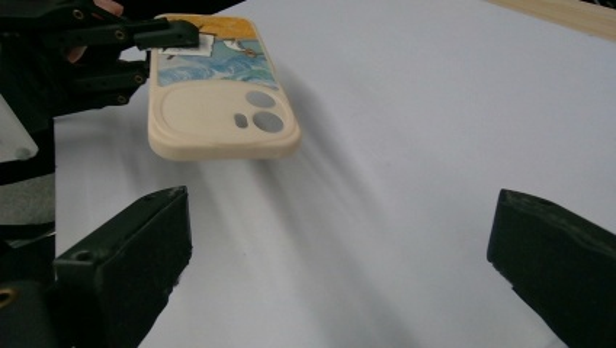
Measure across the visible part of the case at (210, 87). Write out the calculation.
Physical size ≈ 7.7 cm
Endpoints: (150, 87), (282, 87)
Size in pixels = 282 - 150 = 132 px
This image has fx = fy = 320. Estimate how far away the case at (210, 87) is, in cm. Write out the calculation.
Depth = focal length * physical size / size in pixels = 320 * 7.7 / 132 = 18.7 cm
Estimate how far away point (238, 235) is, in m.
0.23
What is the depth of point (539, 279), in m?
0.07
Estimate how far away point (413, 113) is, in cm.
27.1
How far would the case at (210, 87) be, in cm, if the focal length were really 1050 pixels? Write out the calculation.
Depth = focal length * physical size / size in pixels = 1050 * 7.7 / 132 = 61.2 cm
